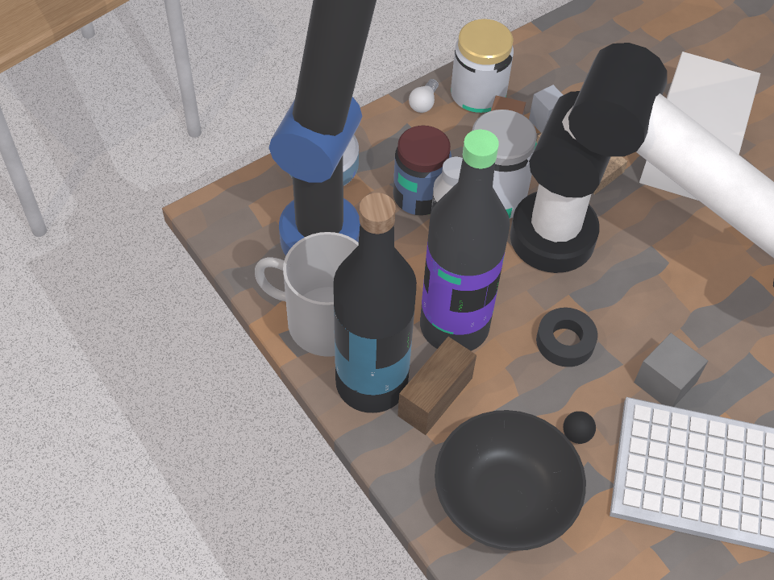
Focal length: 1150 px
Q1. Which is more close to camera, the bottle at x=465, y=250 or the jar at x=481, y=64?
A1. the bottle

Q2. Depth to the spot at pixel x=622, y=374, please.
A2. 1.21 m

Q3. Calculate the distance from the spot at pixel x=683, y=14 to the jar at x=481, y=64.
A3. 0.34 m

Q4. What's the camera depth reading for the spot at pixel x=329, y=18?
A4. 0.97 m

